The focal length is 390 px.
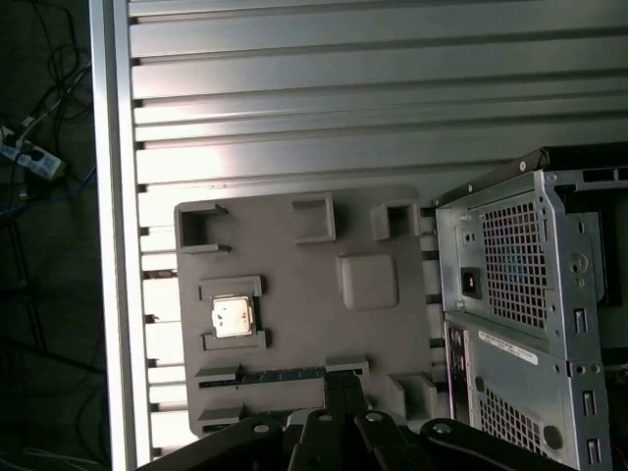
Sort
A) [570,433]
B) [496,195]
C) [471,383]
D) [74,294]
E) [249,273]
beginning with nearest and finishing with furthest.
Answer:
[570,433]
[496,195]
[471,383]
[249,273]
[74,294]

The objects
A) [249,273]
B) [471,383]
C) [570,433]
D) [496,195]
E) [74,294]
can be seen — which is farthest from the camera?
[74,294]

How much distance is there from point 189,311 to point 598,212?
0.993 ft

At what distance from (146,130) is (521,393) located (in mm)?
362

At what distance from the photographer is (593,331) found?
179 millimetres

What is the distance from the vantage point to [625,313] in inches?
7.63

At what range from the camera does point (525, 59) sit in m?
0.363

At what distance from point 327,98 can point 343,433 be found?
31.7 cm

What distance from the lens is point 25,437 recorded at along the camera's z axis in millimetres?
1159

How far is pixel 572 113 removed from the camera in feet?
1.186

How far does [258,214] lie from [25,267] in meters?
1.175

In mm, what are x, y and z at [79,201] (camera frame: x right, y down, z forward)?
(-720, -121, 1183)

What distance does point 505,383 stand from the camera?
0.784 feet

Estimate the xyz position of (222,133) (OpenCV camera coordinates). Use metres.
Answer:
(-0.085, -0.099, 0.358)

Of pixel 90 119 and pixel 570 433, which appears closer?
pixel 570 433

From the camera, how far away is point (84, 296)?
46.09 inches

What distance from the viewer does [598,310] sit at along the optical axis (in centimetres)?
19.3

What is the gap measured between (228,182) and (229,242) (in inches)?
2.24

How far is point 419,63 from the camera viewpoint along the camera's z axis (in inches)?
14.26

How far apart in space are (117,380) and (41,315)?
3.453 feet

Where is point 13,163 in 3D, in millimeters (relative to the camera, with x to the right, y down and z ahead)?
(-900, -232, 1147)

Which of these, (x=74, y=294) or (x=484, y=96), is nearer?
(x=484, y=96)

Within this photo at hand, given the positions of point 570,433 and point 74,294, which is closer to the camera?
point 570,433
